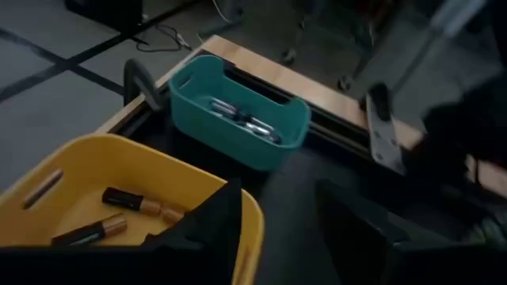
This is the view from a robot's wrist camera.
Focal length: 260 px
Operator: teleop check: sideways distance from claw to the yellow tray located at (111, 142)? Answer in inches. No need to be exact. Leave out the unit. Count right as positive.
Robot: -5
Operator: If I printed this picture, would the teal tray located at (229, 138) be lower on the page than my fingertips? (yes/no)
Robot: No.
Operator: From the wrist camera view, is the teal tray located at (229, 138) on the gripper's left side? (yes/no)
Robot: Yes.
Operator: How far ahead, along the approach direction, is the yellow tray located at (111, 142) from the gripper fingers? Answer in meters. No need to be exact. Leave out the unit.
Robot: 0.09
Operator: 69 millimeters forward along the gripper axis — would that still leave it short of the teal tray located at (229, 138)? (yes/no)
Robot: Yes.
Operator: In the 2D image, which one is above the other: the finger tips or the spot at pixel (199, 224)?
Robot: The finger tips.
